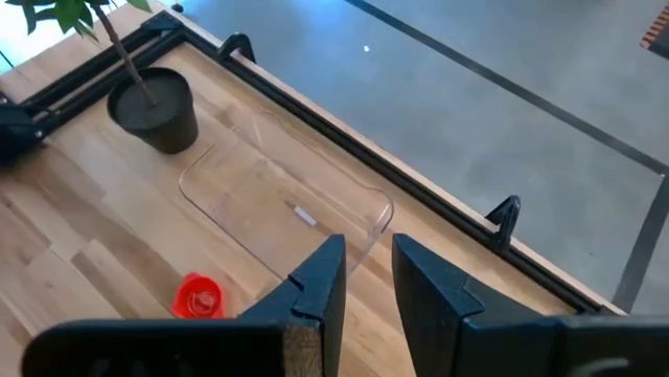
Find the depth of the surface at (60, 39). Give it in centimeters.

It's about 69.8cm away.

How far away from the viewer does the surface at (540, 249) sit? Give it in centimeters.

That's 142.6cm.

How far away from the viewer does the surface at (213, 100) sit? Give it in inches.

Approximately 24.9in.

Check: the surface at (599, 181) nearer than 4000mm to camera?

Yes

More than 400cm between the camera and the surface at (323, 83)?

No

